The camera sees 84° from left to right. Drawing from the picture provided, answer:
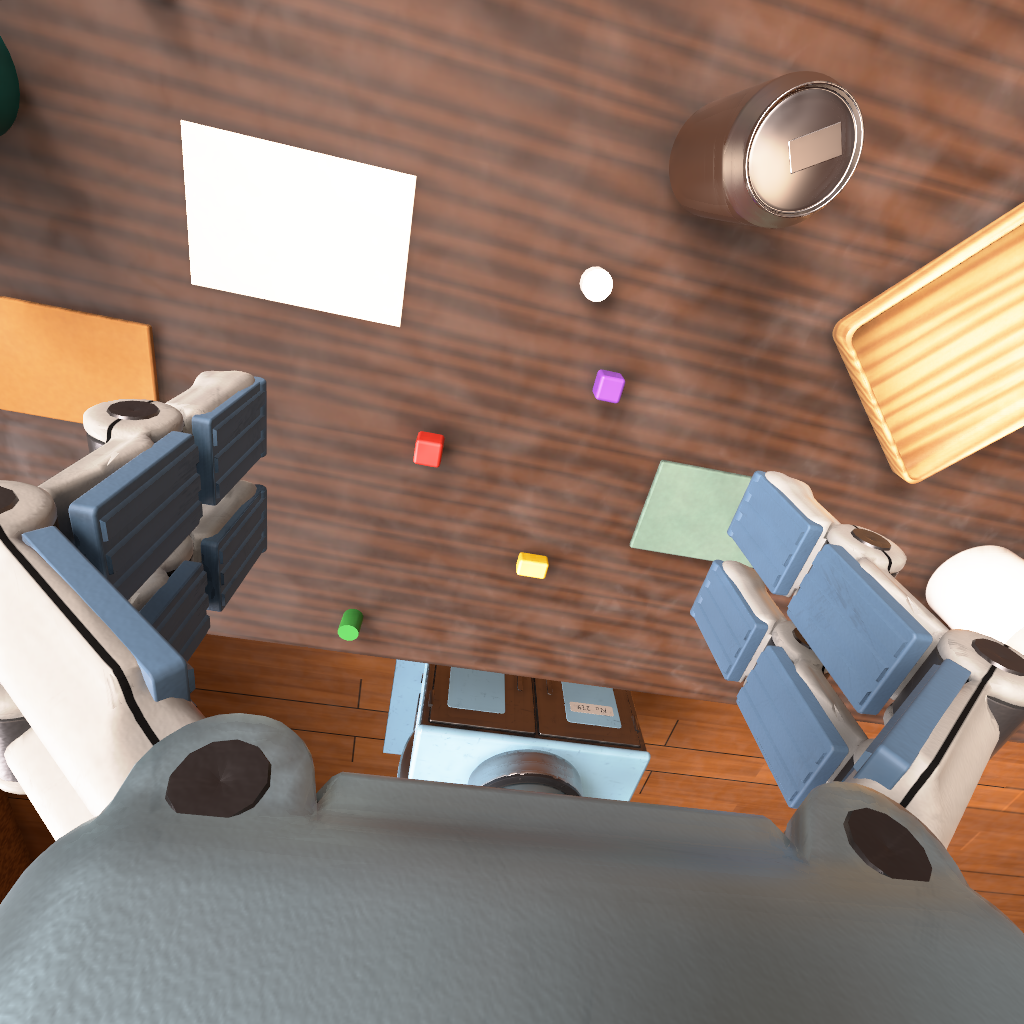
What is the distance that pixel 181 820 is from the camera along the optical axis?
0.043 meters

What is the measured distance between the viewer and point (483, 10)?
0.337 metres

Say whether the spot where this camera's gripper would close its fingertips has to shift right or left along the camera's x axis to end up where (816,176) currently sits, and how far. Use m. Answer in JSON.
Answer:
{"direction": "right", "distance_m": 0.149}

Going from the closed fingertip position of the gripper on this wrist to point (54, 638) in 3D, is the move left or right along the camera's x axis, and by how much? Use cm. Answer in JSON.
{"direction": "left", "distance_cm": 4.7}

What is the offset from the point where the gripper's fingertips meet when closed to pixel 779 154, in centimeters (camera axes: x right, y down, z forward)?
(12.9, -16.9, 12.0)

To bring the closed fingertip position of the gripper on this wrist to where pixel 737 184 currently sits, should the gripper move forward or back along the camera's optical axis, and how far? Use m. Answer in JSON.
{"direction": "forward", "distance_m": 0.131}

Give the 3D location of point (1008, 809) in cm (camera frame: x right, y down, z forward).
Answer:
(183.8, 110.1, 210.3)

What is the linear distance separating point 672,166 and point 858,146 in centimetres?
12.2

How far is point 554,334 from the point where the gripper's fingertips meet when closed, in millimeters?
316

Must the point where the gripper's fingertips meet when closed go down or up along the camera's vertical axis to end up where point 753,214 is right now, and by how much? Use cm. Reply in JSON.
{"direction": "up", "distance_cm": 15.0}

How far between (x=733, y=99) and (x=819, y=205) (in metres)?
0.075

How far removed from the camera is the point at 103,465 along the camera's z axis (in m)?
0.086

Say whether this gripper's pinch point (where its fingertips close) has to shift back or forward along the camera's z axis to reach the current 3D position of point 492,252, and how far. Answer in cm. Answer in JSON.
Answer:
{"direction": "forward", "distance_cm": 25.5}

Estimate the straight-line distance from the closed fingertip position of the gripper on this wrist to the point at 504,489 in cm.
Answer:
35.1

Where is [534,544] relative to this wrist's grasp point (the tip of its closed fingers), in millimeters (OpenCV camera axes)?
(23, 31, 380)

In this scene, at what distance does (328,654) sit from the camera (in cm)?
163.8

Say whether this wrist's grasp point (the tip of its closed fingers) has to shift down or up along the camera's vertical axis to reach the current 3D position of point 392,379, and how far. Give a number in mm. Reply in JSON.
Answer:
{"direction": "up", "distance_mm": 104}

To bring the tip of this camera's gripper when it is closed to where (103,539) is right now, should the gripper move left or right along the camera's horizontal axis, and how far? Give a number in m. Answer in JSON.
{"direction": "left", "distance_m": 0.055}

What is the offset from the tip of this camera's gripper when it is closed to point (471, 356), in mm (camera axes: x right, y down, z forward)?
(-30, -120, 291)

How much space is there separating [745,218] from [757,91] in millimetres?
54
